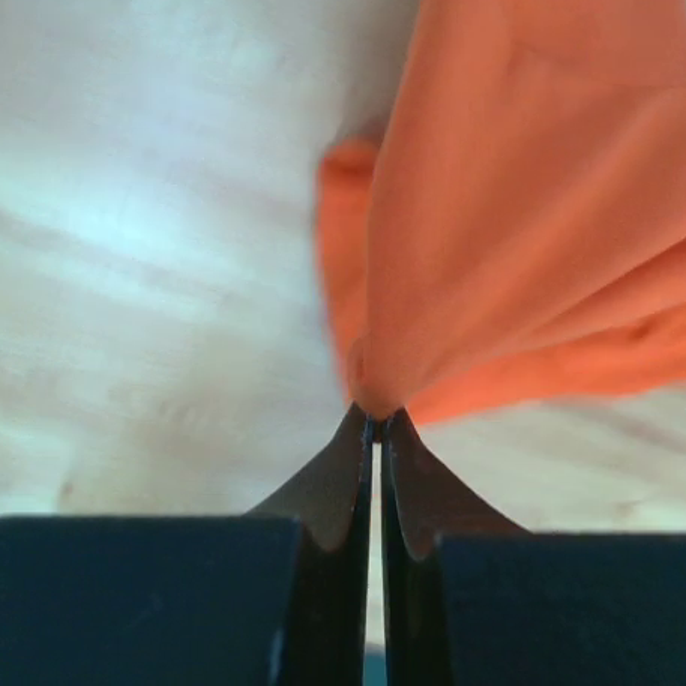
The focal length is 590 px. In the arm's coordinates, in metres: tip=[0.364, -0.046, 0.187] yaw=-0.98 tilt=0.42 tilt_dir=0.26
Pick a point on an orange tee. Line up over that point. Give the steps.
Orange tee: pixel (590, 209)
Spot straight below the gripper: (332, 219)
Gap right in the picture ≈ 0.130 m
Gap up in the picture ≈ 0.008 m
Picture right, in the arm's axes = (cos(yaw), sin(yaw)) = (cos(-0.98), sin(-0.98)) = (0.557, -0.830)
Picture up, in the arm's axes = (-sin(yaw), cos(yaw)) = (0.830, 0.557)
Move = gap right · picture right + gap up · picture up = 0.130 · (0.557, -0.830) + 0.008 · (0.830, 0.557) = (0.079, -0.103) m
Target = tip + move = (0.364, -0.046) + (0.079, -0.103) = (0.443, -0.149) m
Length of the move = √(0.079² + (-0.103)²) = 0.130 m
Lined up before the move (within 0.02 m)? 0.130 ≥ 0.02, so no
